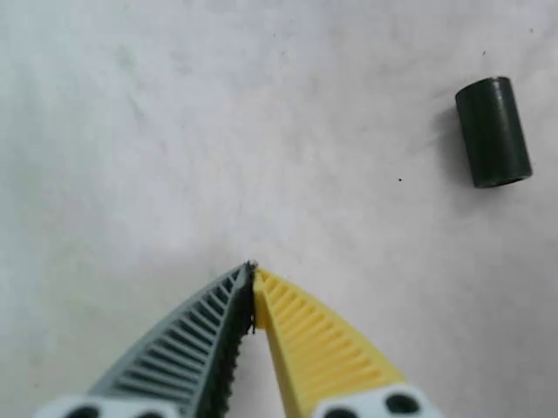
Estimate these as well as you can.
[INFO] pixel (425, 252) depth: 14.5 cm
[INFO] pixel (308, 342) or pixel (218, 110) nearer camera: pixel (308, 342)
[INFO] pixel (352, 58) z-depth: 16.4 cm
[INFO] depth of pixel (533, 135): 14.8 cm
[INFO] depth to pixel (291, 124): 16.2 cm
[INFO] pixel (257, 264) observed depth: 15.2 cm
